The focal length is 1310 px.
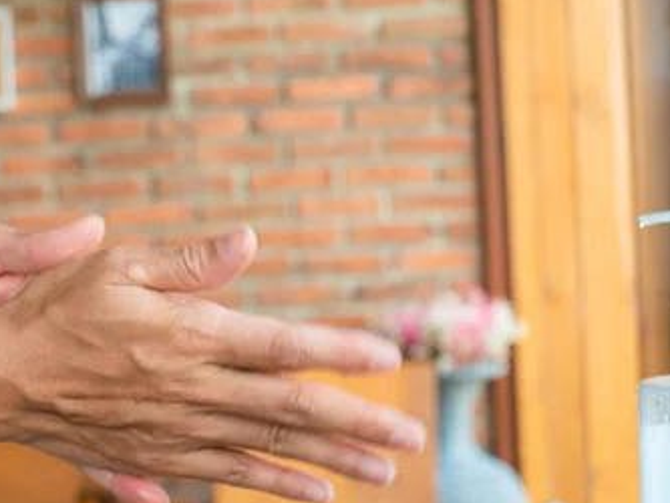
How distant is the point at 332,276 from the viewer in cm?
355

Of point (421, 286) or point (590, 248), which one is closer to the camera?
point (590, 248)

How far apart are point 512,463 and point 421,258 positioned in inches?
23.3

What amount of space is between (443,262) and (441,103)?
43 centimetres

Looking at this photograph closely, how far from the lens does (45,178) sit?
140 inches

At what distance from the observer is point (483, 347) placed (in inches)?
116

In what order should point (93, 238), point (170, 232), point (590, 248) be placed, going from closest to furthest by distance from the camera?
point (93, 238), point (590, 248), point (170, 232)

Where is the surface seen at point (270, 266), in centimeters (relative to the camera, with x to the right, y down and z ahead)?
(-17, 4, 354)

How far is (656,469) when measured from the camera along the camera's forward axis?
606 mm

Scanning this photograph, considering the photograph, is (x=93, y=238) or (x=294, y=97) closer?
(x=93, y=238)

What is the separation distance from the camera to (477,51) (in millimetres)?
3492

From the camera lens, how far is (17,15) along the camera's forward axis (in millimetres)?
3548

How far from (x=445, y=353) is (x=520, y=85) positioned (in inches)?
33.7

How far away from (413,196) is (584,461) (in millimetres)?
994

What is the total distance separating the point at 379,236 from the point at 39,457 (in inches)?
42.4

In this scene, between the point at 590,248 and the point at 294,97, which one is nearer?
the point at 590,248

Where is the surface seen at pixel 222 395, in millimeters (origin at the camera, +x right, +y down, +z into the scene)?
(-72, 92, 830)

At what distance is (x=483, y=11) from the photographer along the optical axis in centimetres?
348

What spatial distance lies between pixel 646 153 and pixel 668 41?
12 cm

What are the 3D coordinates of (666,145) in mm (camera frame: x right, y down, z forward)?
(350, -111, 1394)

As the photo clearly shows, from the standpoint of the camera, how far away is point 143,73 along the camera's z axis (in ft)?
11.6

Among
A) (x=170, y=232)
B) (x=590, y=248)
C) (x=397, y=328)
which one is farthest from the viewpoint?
(x=170, y=232)

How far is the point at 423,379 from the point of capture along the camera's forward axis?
88.7 inches
